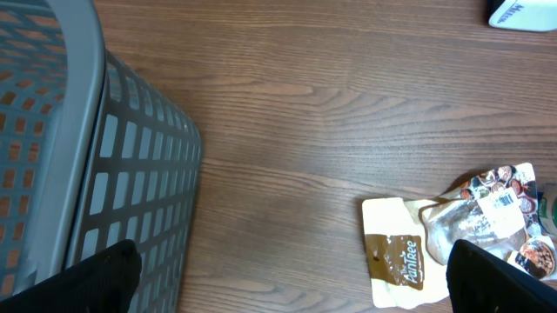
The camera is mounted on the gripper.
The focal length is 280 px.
Annotating this image, I draw a line starting at the gripper and ending at the packet at (482, 213). Does it head right or left? Right.
Suppose the packet at (482, 213) moved straight down the image without any sideways drift. Would it end up in the left half of the frame? No.
